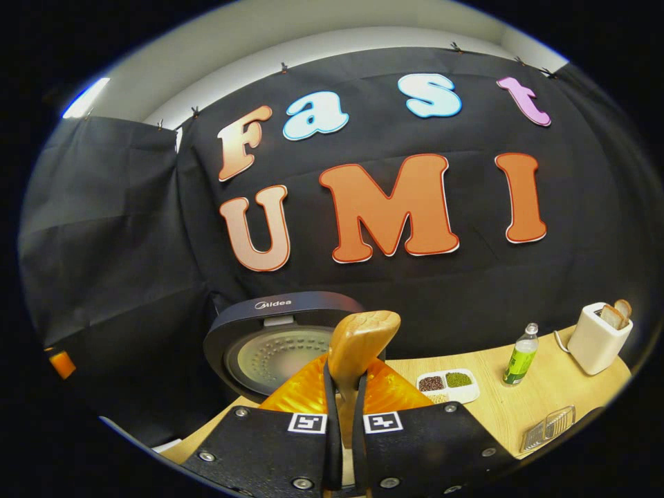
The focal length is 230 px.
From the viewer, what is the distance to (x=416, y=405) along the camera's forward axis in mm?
69

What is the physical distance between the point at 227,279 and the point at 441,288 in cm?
86.8

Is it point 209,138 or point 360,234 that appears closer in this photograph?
point 360,234

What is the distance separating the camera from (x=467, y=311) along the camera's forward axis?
1.832 feet

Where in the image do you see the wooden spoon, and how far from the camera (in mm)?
(357, 346), 97 mm

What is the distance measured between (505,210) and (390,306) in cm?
48.2

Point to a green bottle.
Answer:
[521, 355]

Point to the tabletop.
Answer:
(520,409)

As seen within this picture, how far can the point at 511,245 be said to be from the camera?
495mm

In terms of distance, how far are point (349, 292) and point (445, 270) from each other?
0.301 meters

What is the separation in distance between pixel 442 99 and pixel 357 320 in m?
0.786

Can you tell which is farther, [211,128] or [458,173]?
[211,128]

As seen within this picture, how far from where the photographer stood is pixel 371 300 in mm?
649

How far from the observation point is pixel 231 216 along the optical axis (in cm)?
78.5

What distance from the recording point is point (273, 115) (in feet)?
2.248

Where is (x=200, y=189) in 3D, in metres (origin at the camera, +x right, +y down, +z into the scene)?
(-0.632, -0.323, 0.890)

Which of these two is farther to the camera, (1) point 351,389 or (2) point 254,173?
(2) point 254,173

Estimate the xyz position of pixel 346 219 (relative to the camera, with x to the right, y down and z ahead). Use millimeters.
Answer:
(40, -95, 625)

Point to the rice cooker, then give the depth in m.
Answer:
[285,335], 0.218 m

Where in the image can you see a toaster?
[597, 337]

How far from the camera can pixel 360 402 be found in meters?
0.075

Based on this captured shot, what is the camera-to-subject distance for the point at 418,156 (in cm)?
53.9
